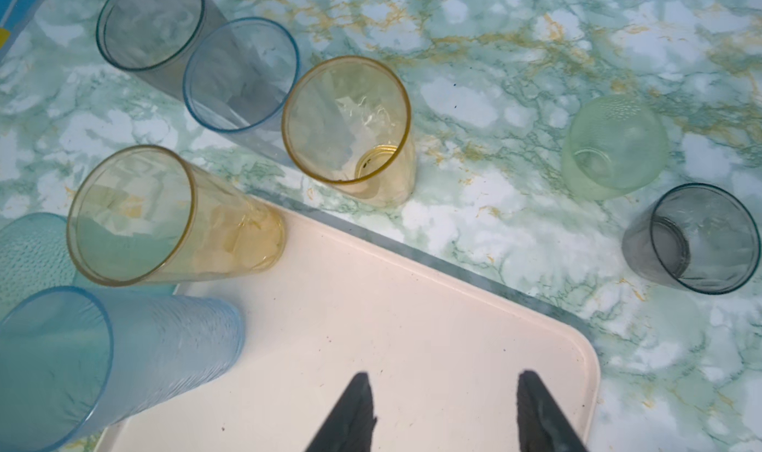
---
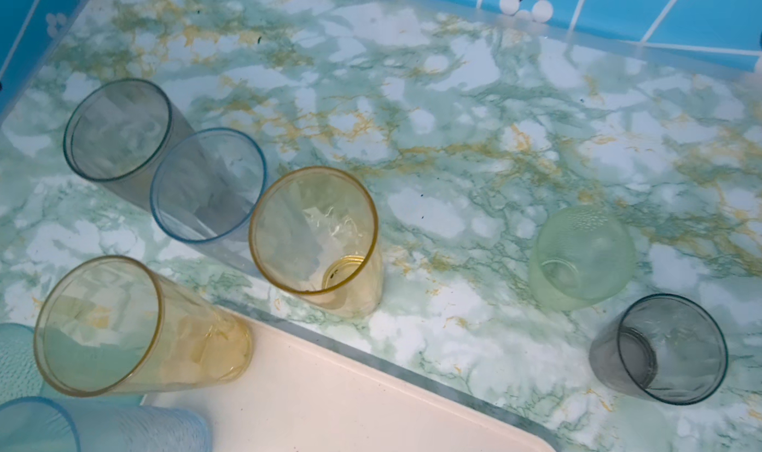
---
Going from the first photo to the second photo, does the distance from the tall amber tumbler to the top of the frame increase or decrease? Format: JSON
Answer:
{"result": "increase"}
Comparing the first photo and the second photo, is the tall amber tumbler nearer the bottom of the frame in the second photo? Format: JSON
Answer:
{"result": "yes"}
